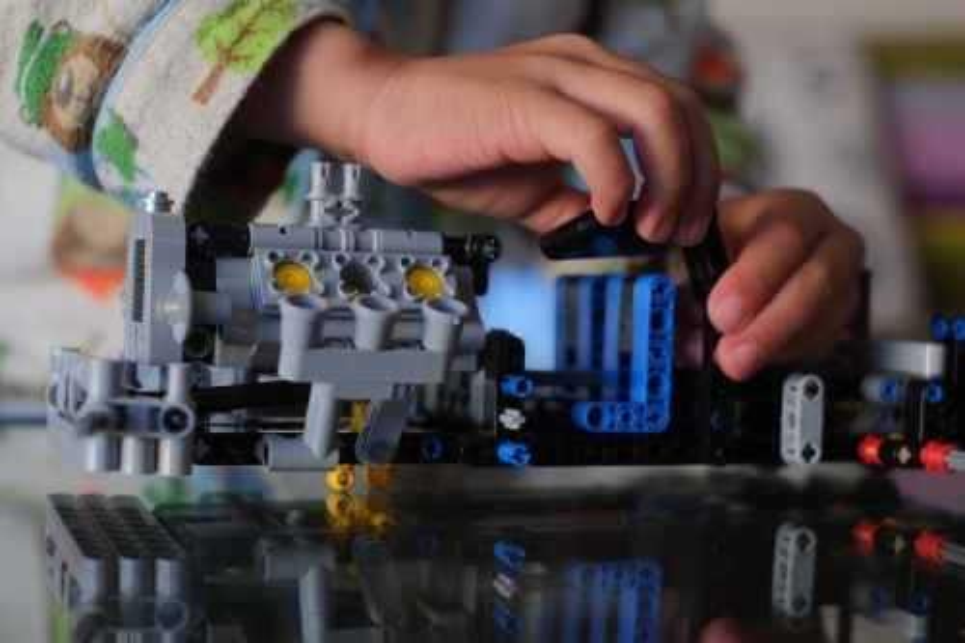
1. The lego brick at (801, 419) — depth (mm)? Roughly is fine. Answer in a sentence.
It's 477 millimeters away.
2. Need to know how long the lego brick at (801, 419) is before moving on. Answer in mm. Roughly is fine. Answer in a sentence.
I make the lego brick at (801, 419) about 24 millimeters.
